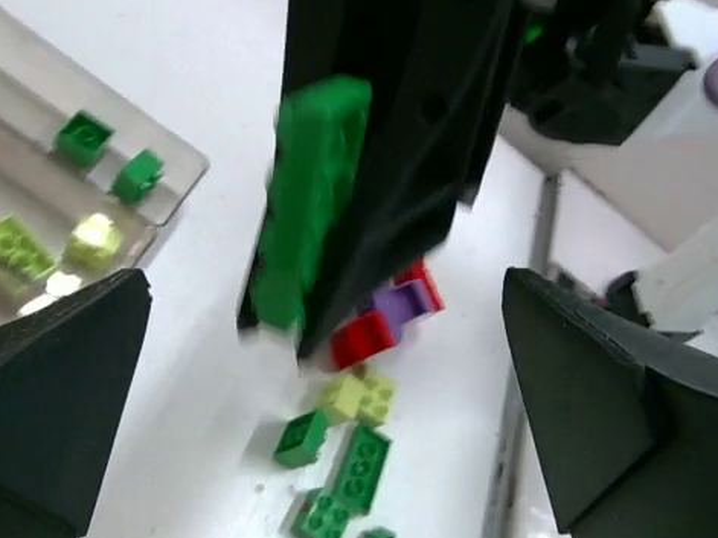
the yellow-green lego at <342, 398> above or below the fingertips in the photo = below
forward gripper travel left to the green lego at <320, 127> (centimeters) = 2.5
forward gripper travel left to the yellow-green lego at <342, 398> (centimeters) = 10.3
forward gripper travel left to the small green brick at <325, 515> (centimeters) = 2.1
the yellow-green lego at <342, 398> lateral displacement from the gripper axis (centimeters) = right by 0.5
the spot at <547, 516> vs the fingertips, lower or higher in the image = lower
